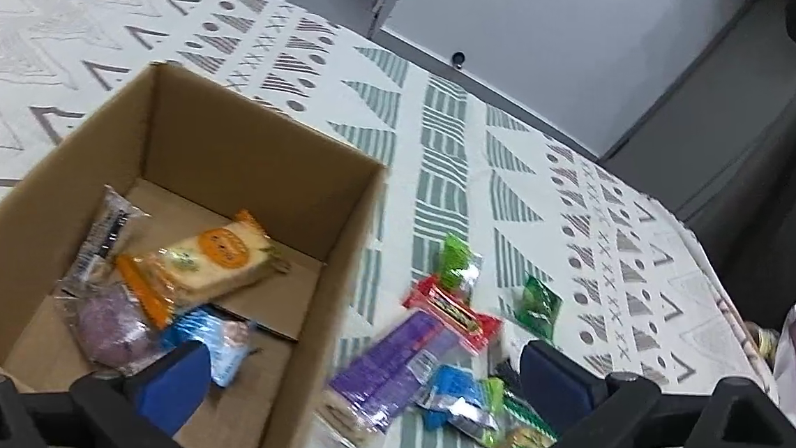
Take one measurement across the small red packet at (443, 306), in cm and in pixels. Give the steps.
Real size ≈ 7.1 cm
Edges: (414, 286), (491, 338)
Size in the image = sqrt((491 - 414)^2 + (338 - 286)^2) = 93 px
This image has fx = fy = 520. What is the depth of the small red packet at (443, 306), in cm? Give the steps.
Depth = focal length * real size / size in the image = 520 * 7.1 / 93 = 39.7 cm
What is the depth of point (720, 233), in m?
0.69
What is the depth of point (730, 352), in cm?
50.1
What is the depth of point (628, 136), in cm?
160.4
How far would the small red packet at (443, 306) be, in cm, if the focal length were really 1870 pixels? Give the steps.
Depth = focal length * real size / size in the image = 1870 * 7.1 / 93 = 142.8 cm
